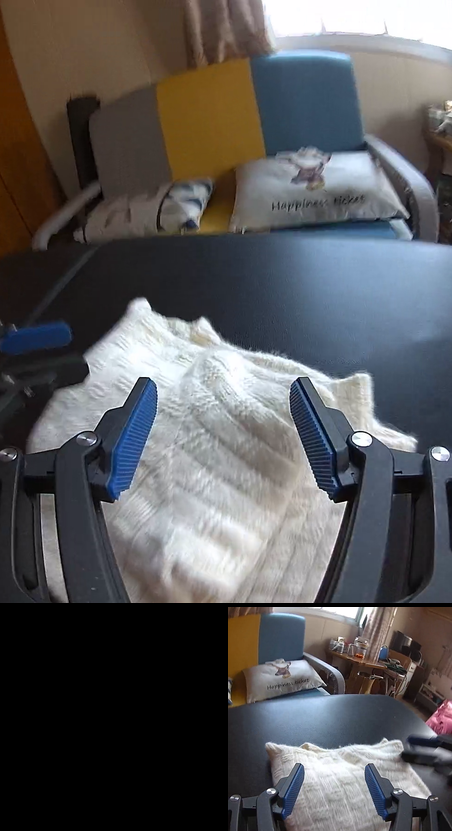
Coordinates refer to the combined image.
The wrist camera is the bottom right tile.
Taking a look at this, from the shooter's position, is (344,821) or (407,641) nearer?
(344,821)

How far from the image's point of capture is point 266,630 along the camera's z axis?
0.675 metres

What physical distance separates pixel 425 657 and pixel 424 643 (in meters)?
0.323

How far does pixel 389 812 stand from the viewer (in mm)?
58

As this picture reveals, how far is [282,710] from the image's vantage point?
34.9cm

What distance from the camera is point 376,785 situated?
0.082 metres

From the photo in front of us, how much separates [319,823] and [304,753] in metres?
0.109

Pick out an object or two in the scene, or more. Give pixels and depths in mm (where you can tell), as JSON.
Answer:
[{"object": "pink garment", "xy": [450, 718]}, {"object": "cream knitted sweater", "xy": [337, 786], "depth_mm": 147}, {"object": "sofa", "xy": [256, 641], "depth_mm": 664}, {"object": "white cushion", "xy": [283, 677], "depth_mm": 734}, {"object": "wooden side table", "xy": [358, 662], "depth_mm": 1071}, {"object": "black counter", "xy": [251, 730], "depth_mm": 264}]

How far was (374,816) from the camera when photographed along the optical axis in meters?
0.120

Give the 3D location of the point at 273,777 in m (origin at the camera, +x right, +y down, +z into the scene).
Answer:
(-0.098, 0.085, 0.162)

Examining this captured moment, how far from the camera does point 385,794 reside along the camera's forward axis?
69 mm

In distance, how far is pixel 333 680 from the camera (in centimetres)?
76.3

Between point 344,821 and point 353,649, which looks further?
point 353,649

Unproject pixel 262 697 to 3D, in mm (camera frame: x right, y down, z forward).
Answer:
(-439, -136, 656)

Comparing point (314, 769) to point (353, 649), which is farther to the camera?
point (353, 649)

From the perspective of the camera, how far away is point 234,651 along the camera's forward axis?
0.592 m

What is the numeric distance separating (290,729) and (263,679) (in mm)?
558
